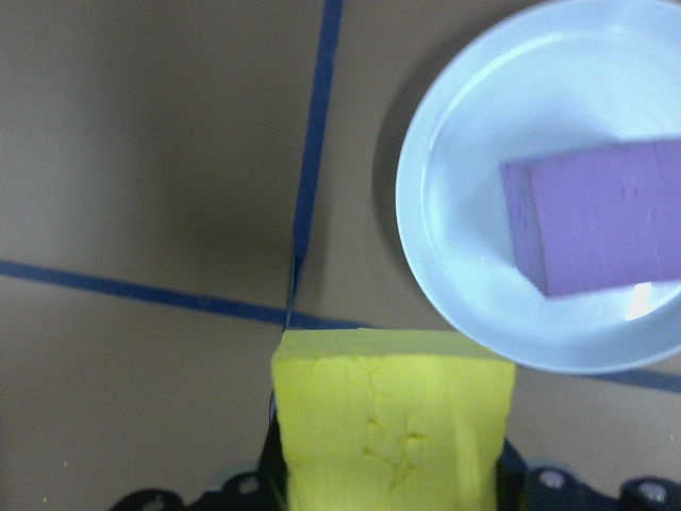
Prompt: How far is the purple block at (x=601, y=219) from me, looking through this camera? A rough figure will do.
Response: That's 19 cm.

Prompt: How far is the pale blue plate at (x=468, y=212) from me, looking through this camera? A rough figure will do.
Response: That's 26 cm.

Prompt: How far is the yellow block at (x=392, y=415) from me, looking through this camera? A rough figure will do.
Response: That's 12 cm.

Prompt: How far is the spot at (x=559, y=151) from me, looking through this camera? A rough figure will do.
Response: That's 25 cm.

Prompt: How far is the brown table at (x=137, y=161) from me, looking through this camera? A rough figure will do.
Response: That's 28 cm.

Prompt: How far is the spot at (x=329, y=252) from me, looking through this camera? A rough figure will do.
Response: That's 28 cm.

